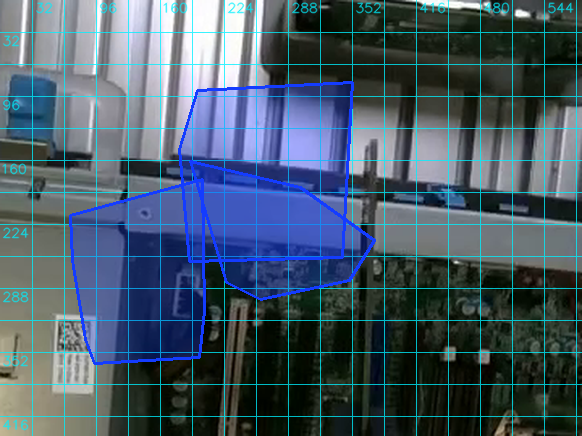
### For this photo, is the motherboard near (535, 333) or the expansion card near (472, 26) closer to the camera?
The expansion card

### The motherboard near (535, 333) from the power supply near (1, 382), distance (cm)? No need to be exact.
30 centimetres

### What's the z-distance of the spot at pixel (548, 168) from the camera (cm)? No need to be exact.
40 centimetres

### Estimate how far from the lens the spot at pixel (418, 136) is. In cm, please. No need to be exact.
38 centimetres

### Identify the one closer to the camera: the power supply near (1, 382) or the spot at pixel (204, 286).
The power supply near (1, 382)

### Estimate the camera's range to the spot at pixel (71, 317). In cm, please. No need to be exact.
21 centimetres

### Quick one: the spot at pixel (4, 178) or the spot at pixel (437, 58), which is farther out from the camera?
The spot at pixel (437, 58)

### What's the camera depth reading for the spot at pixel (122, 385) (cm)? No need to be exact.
23 centimetres

